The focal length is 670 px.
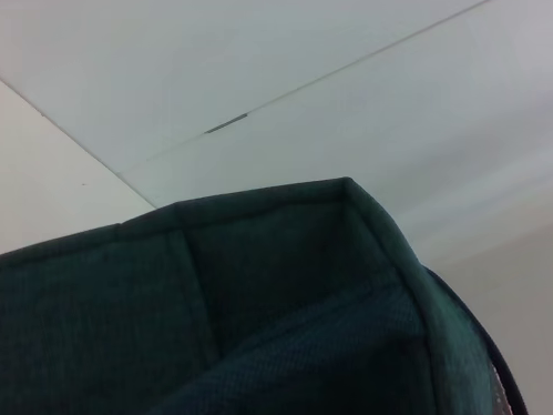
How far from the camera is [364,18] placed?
57.7 cm

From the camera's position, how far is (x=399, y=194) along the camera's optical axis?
1029mm

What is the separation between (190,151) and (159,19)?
202 mm

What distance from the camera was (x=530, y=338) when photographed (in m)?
1.672

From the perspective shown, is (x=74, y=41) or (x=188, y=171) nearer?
(x=74, y=41)

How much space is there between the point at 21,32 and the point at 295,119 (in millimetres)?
310

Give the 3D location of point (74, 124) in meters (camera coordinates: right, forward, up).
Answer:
(-0.167, 0.556, 0.069)

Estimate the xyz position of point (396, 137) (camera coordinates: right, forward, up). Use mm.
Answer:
(145, 828, 85)

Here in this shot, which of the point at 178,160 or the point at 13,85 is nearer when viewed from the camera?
the point at 13,85

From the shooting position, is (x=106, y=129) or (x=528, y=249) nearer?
(x=106, y=129)

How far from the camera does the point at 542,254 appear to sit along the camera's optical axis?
1686 mm

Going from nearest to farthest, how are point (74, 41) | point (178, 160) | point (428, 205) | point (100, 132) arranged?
point (74, 41) → point (100, 132) → point (178, 160) → point (428, 205)

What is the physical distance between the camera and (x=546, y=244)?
1687 millimetres

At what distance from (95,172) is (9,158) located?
6.50 inches

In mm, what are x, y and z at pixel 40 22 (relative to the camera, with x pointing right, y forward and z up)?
(-155, 443, 121)

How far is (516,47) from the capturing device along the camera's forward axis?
2.412 ft

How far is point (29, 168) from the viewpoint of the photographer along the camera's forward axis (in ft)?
1.528

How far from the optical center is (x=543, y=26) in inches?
28.19

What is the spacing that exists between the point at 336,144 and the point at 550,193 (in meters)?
0.750

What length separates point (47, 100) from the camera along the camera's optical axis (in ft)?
1.692

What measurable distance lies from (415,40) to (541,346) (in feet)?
4.086

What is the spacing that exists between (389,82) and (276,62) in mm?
159

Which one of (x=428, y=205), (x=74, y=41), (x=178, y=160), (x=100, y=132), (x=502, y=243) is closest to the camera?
(x=74, y=41)
